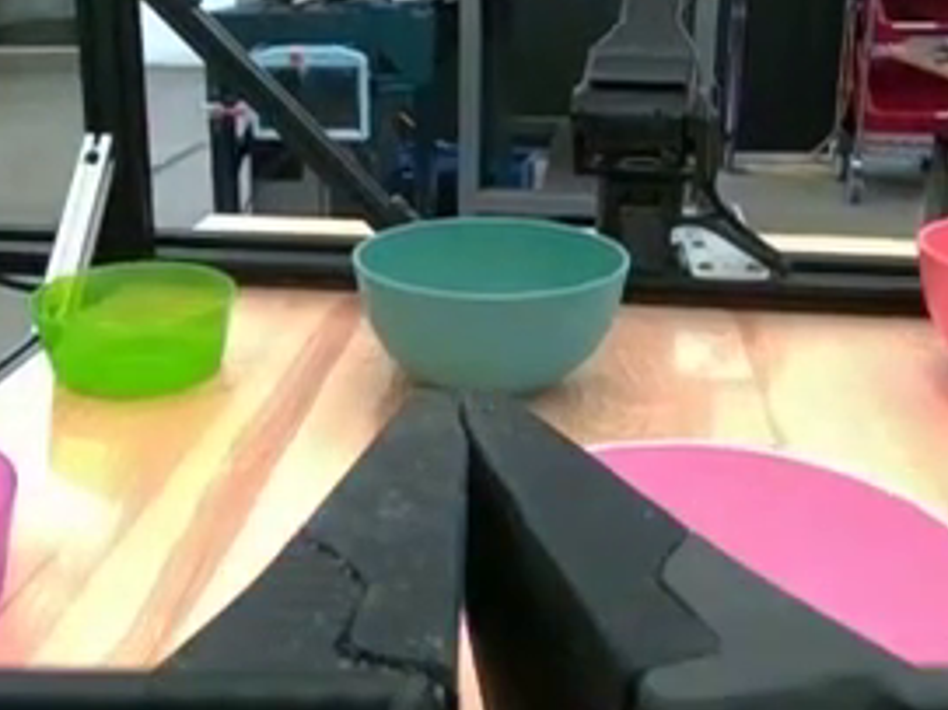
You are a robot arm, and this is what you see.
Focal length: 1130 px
Query: Pushing the green bowl at (134, 320) from its left side in the image, would it travel toward the middle or the edge of the photo?
Result: the middle
Query: Left or right: which direction should I push the green bowl at (134, 320) to widen its gap from the photo's centre line?
Result: left
